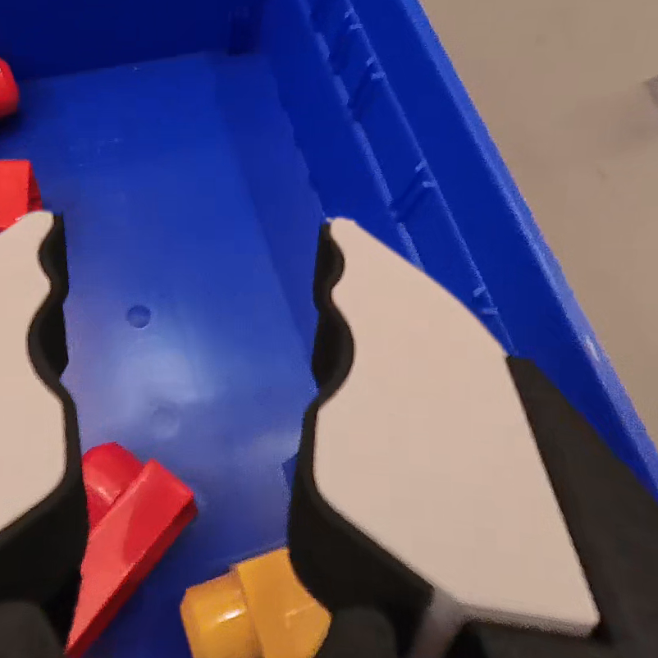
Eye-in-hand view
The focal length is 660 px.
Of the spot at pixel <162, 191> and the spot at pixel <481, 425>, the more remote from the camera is the spot at pixel <162, 191>.
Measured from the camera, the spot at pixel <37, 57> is 27.5 centimeters away.
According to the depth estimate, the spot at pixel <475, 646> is 6.7 centimeters from the camera.
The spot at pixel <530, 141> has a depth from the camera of 34.3 centimeters.
